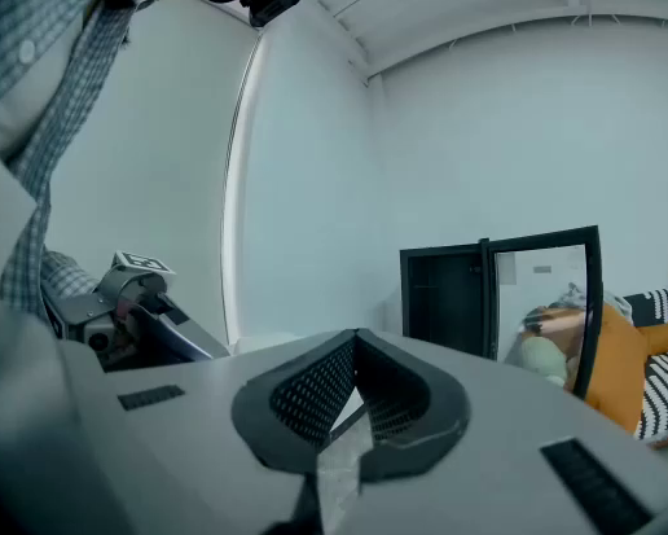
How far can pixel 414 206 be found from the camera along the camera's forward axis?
1195 millimetres

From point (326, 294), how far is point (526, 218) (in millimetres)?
1168

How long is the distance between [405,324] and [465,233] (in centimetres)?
65.9

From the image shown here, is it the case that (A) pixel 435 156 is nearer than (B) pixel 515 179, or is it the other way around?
(B) pixel 515 179

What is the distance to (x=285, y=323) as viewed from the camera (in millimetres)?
828

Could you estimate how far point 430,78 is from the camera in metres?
1.008

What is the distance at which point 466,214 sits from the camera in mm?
979

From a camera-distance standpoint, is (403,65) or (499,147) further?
(403,65)

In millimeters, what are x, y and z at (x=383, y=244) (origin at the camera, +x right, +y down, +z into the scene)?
(352, -162, 1345)

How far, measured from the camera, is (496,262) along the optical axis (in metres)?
0.529

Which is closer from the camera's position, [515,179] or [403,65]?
[515,179]

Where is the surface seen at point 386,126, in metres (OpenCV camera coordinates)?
(0.411, -1.141, 1.296)

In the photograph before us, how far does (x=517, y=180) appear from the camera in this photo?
2.497 feet

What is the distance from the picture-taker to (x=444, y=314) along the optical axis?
940 mm

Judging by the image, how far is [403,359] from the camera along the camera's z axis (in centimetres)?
7.9

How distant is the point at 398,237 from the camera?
127.4 centimetres

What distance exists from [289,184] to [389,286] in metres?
0.903

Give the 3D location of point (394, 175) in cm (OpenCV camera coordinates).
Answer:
(43.7, -67.0, 128.2)

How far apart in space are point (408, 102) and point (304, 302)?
164.4cm

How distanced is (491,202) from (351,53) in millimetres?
1743

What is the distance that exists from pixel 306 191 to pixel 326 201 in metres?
0.138
